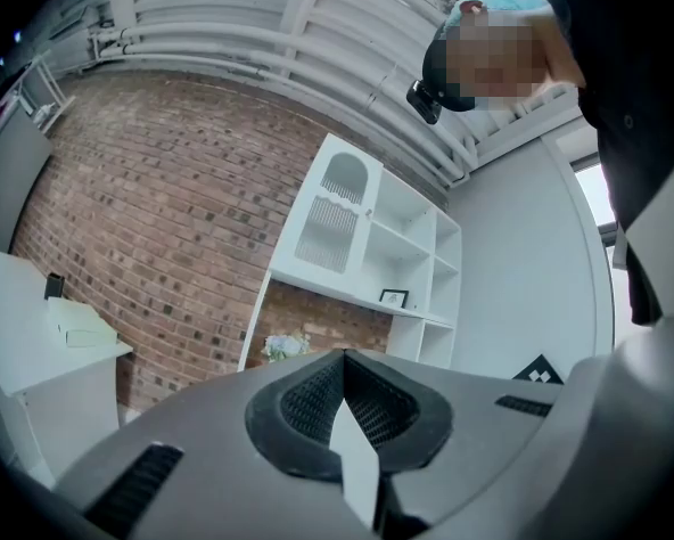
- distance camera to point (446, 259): 100 cm
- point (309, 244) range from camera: 55 cm
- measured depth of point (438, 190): 149 cm
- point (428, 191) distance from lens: 140 cm
